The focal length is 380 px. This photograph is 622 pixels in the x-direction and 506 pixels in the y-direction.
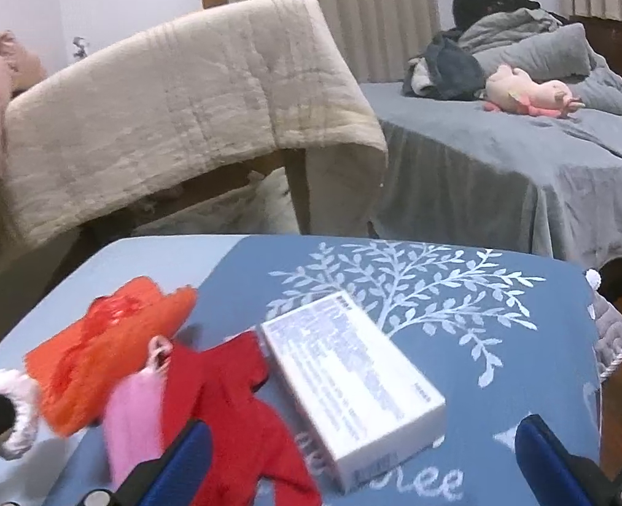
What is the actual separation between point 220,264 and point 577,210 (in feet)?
2.252

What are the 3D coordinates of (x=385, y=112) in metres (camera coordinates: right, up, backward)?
(0.248, 0.507, -1.267)

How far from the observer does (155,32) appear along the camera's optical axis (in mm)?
491

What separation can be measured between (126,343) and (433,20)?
9.907 feet

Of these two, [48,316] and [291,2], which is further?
[291,2]

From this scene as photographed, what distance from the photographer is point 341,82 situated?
0.529 m

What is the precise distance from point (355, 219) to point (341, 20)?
87.96 inches

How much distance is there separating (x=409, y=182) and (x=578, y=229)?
22.27 inches

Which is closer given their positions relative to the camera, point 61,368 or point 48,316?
point 61,368

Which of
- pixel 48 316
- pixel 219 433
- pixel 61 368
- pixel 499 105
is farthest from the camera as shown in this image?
pixel 499 105

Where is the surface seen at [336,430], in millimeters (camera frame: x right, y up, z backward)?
(9, -73, -143)

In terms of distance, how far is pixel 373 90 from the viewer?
1.811 m

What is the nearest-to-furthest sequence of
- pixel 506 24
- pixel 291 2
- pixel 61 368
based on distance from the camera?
pixel 61 368 → pixel 291 2 → pixel 506 24

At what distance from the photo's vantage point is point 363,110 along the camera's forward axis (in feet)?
1.756

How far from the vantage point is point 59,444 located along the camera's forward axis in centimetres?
19.9

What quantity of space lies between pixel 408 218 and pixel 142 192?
2.769 ft

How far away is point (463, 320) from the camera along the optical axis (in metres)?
0.228

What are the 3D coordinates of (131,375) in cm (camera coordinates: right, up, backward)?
(-8.2, -5.1, -14.9)

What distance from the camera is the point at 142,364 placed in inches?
6.29

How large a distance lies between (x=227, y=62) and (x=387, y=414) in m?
0.564

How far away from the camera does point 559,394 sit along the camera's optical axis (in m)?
0.159

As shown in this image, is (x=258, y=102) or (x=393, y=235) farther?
(x=393, y=235)

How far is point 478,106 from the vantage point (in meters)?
1.106
